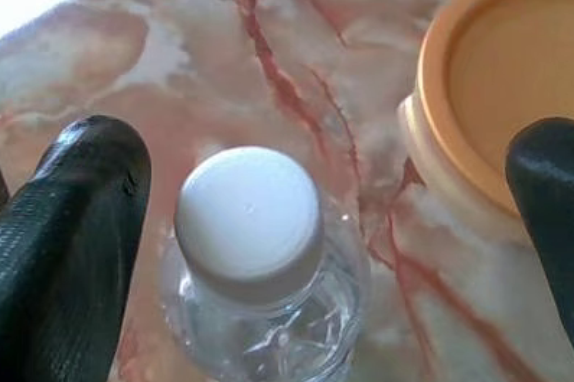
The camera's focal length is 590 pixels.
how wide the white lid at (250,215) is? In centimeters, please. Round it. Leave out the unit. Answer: 3
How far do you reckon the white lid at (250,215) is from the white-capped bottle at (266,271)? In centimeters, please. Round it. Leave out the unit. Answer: 1
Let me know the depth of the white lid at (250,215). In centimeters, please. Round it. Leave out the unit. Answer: 11
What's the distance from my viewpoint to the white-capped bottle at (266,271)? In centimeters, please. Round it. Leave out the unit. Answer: 10
